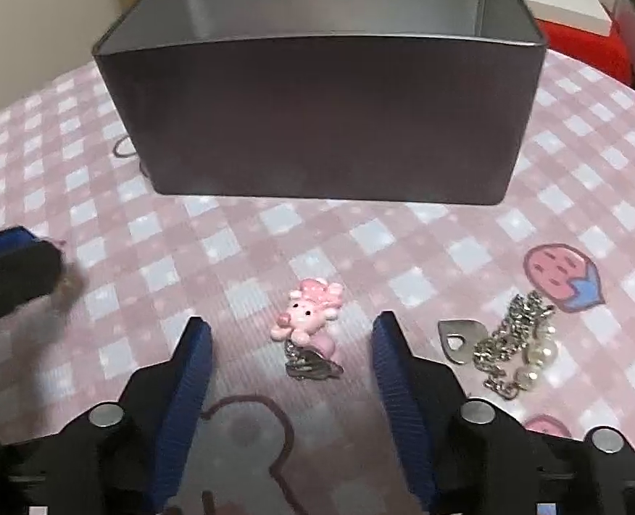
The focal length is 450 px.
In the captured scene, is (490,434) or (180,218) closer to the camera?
(490,434)

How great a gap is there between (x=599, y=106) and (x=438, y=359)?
166 mm

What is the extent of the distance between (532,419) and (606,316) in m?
0.047

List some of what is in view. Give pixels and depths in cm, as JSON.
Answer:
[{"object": "pink pig charm", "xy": [311, 310], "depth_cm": 14.0}, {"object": "heart tag", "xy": [471, 334], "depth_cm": 13.3}]

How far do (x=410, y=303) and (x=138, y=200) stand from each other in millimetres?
116

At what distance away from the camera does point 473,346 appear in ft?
0.429

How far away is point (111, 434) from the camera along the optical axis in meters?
0.071

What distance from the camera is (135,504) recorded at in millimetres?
64

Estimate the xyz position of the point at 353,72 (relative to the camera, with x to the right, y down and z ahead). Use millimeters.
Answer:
(11, -52, 120)

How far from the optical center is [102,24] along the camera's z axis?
2.573 ft

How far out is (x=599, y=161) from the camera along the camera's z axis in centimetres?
16.9

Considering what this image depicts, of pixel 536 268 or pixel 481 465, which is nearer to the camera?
pixel 481 465

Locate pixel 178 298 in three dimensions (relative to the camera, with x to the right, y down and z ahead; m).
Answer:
(-0.047, 0.015, 0.148)

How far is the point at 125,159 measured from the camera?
190mm

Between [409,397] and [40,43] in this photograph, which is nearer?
[409,397]

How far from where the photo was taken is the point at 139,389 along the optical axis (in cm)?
8.7

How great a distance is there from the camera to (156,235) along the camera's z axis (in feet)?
0.537

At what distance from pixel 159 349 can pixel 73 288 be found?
4.7 cm
